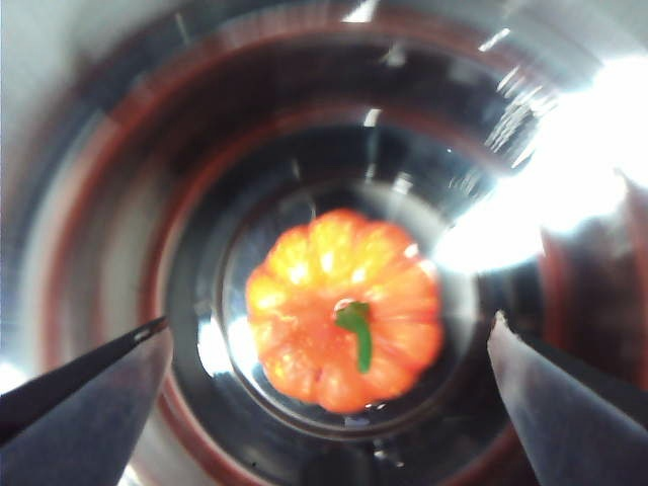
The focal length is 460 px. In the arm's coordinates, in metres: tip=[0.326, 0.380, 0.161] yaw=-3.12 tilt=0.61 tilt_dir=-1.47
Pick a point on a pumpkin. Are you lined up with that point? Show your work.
Pumpkin: at (341, 310)
Going straight down, the gripper lands at: (335, 333)
Error right in the image ~ 0.002 m
Error up in the image ~ 0.008 m
Image right, in the arm's axes = (cos(yaw), sin(yaw)) = (cos(-3.12), sin(-3.12)) = (-1.000, -0.022)
Image up, in the arm's axes = (-sin(yaw), cos(yaw)) = (0.022, -1.000)
Move = error right * image right + error up * image up = 0.002 * (-1.000, -0.022) + 0.008 * (0.022, -1.000) = (-0.002, -0.008) m
Goal = tip + move = (0.326, 0.380) + (-0.002, -0.008) = (0.324, 0.372) m
Length of the move = sqrt((-0.002)**2 + (-0.008)**2) = 0.008 m
Lined up (within 0.02 m)? 0.008 < 0.02, so yes
